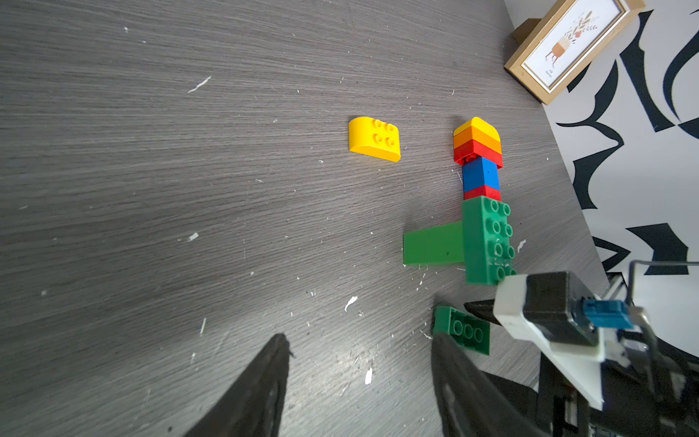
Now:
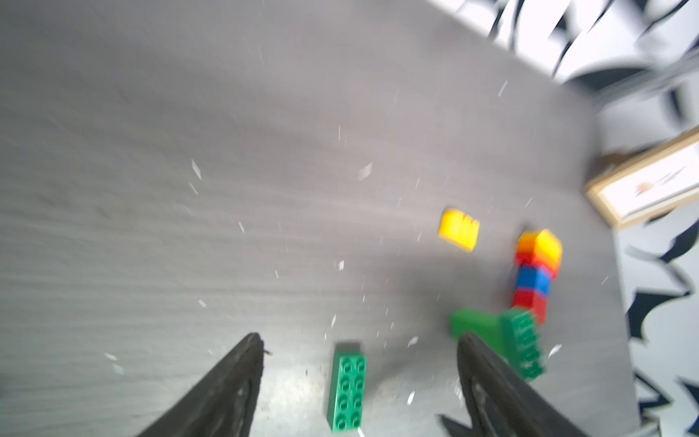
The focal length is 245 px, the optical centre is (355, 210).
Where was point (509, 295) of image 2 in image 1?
[458, 200]
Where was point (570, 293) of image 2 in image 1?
[520, 181]
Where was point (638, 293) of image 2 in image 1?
[577, 161]
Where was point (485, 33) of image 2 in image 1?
out of view
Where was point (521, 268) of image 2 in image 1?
[464, 166]
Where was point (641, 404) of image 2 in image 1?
[605, 264]
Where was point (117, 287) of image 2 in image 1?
out of view
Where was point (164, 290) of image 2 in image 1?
out of view
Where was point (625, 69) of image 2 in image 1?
out of view
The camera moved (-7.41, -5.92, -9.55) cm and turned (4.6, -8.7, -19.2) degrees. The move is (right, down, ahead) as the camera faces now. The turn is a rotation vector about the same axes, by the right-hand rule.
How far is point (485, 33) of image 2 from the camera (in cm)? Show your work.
Same point in image 1: out of view, so can't triangulate
Depth ≈ 48.9 cm
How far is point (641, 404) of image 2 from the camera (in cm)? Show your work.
Same point in image 1: (605, 264)
Lens distortion: small, but non-square pixels can throw off triangulation
Depth ≈ 51.0 cm
